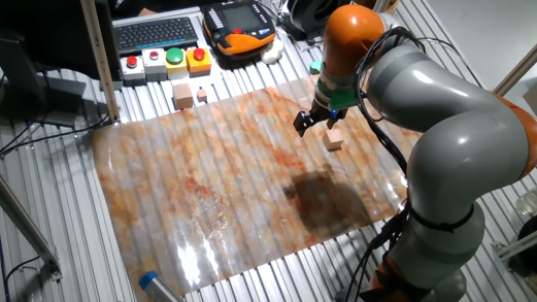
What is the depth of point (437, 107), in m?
0.819
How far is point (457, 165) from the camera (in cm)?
70.0
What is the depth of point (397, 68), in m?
0.853
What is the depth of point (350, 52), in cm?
97.7
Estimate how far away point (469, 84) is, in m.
0.812
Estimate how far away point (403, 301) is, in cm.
93.6
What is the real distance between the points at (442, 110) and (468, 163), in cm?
15.6
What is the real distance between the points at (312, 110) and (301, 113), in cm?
3.1
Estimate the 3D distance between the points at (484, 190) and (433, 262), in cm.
19.8
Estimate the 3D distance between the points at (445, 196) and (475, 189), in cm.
4.4
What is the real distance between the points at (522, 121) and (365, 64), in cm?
36.6
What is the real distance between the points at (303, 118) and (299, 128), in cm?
4.5
